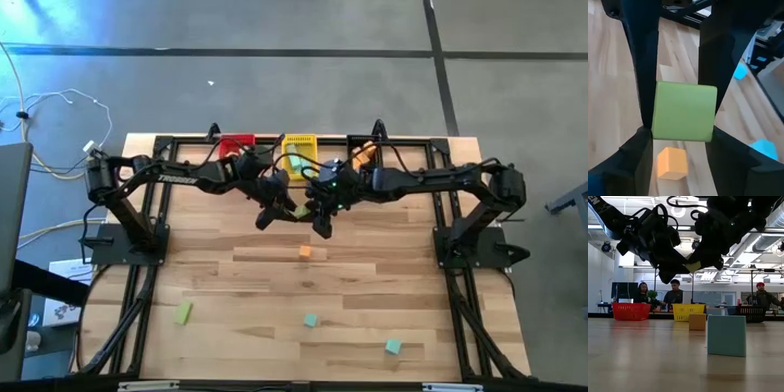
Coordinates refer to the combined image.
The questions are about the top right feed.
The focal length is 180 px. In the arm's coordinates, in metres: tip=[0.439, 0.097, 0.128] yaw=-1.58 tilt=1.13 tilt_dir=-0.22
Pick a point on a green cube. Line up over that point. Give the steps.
Green cube: pixel (685, 110)
Where the gripper would land: (679, 134)
Gap right in the image ≈ -0.008 m (as if seen from straight overhead; perspective puts the point's pixel right of the landing spot)
Gap up in the image ≈ 0.000 m
Image right, in the arm's axes = (cos(yaw), sin(yaw)) = (cos(-1.58), sin(-1.58)) = (-0.009, -1.000)
Image up, in the arm's axes = (-sin(yaw), cos(yaw)) = (1.000, -0.009)
Move = gap right × image right + gap up × image up = -0.008 × (-0.009, -1.000) + 0.000 × (1.000, -0.009) = (0.000, 0.008) m
Goal = tip + move = (0.439, 0.097) + (0.000, 0.008) = (0.439, 0.105) m
Distance to move = √(0.000² + 0.008²) = 0.008 m
Lined up before moving (within 0.02 m)? 0.008 < 0.02, so yes
